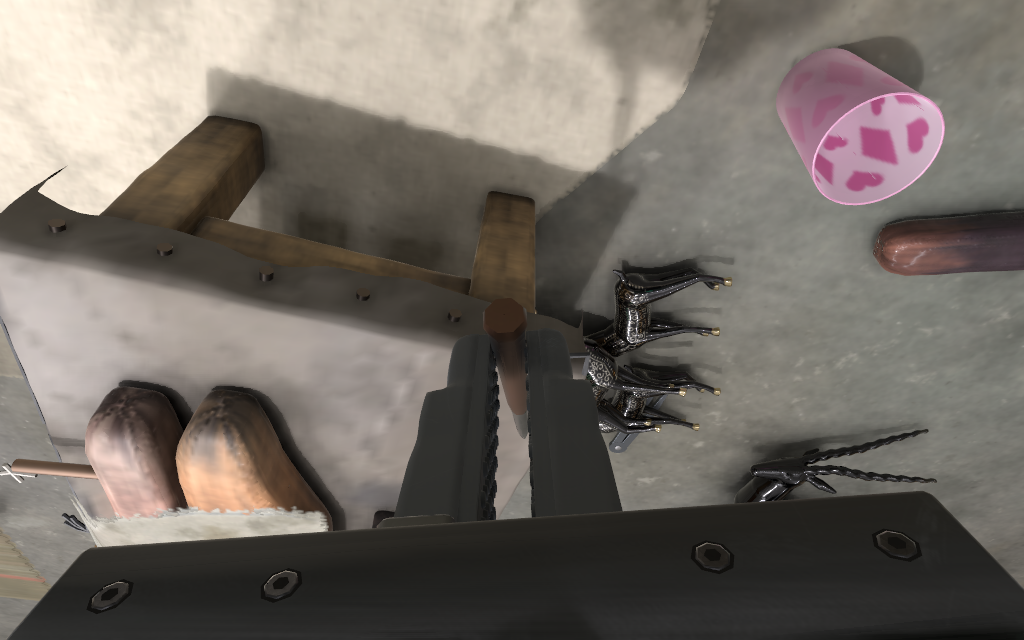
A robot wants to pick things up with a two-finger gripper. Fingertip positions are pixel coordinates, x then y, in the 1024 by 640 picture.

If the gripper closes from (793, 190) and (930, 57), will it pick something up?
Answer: Yes

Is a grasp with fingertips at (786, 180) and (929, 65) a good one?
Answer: Yes

